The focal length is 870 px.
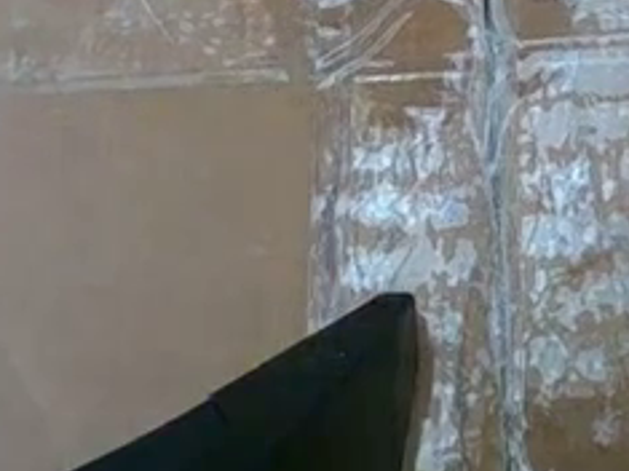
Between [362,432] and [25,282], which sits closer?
[362,432]

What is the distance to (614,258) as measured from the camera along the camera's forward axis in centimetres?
10.8

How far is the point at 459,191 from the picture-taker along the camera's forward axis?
11.7 cm

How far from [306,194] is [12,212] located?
4.2 cm

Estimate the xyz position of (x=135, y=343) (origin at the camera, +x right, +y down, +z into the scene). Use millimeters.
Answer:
(-22, 14, 123)

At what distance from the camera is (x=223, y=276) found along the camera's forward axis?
12.3 centimetres

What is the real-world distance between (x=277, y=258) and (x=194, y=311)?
13 mm

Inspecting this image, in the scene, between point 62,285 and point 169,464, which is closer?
point 169,464

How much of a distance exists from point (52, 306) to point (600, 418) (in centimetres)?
7.4

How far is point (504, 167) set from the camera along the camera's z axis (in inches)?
4.60

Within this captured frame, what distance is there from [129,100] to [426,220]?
0.160ft

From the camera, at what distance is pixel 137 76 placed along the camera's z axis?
0.138 m

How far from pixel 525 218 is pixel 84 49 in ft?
0.239

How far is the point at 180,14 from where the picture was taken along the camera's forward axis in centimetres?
14.0

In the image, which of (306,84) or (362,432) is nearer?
(362,432)

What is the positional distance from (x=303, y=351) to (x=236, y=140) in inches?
1.82

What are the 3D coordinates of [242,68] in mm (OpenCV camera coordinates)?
(-10, -25, 133)

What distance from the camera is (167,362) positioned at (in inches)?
4.76

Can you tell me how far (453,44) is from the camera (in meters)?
0.126

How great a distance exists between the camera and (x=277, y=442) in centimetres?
7.1

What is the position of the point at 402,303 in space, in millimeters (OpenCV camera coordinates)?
(11, 8, 105)
